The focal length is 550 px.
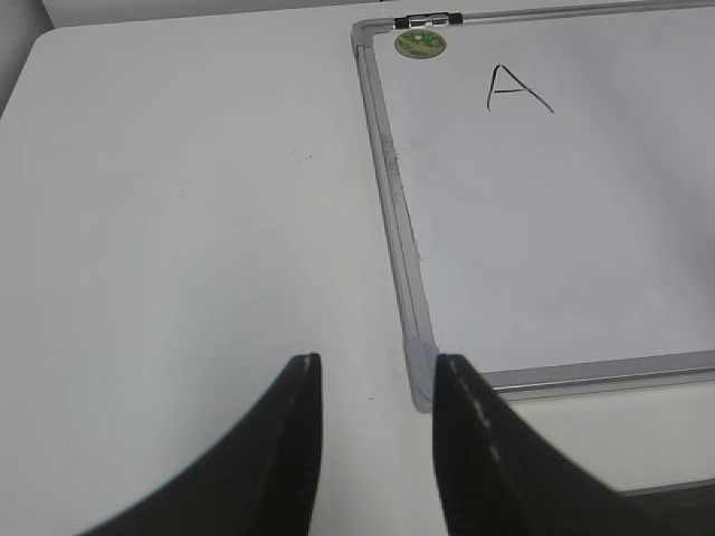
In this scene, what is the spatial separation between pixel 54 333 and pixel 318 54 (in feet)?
1.28

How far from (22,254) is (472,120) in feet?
1.34

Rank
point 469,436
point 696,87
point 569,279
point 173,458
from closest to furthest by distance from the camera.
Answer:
point 469,436
point 173,458
point 569,279
point 696,87

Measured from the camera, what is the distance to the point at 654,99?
1.782ft

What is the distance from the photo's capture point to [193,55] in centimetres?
61.5

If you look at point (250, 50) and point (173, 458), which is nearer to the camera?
point (173, 458)

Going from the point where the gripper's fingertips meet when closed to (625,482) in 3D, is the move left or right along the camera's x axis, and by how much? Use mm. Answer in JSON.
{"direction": "right", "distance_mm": 156}

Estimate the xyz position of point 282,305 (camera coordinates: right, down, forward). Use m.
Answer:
(-0.056, 0.041, 0.410)

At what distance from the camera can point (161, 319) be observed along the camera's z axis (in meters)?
0.40

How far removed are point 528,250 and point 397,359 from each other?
140 millimetres

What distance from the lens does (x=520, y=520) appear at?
0.06 meters

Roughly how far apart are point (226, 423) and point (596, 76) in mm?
489

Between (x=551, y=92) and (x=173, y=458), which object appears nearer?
(x=173, y=458)

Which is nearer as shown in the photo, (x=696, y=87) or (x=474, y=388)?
(x=474, y=388)

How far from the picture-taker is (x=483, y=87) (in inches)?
22.16

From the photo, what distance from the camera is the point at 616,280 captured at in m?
0.41

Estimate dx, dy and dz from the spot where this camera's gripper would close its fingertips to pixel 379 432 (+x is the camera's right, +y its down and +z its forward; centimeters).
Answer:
(1.2, 8.4, 22.9)

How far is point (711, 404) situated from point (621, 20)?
462mm

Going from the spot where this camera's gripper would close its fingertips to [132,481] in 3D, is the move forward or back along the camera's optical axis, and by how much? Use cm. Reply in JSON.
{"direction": "forward", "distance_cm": 21.3}

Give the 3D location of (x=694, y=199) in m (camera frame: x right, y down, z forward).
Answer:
(0.280, -0.042, 0.461)

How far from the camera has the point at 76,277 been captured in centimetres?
42.8

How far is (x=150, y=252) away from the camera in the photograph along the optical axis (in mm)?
442

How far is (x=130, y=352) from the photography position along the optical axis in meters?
0.39

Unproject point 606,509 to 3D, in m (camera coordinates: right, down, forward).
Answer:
(0.030, 0.031, 0.066)

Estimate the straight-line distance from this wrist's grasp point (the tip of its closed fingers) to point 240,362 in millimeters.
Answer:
278

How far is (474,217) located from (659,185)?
16.4cm

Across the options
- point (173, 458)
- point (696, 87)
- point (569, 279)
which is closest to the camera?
point (173, 458)
